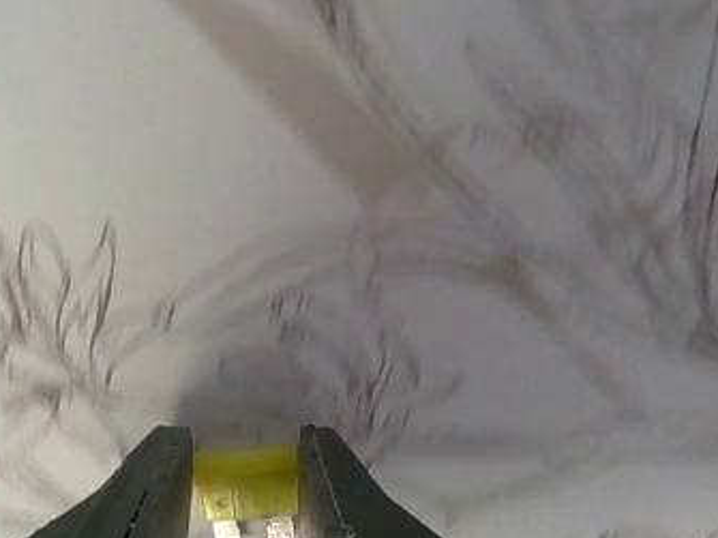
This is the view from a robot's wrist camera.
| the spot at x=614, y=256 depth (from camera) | 14.6 cm |
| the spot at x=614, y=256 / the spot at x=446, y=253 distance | 2.8 cm |
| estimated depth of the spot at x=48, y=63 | 13.0 cm |
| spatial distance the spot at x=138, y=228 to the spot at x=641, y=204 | 8.2 cm |
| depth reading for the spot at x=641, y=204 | 14.5 cm |
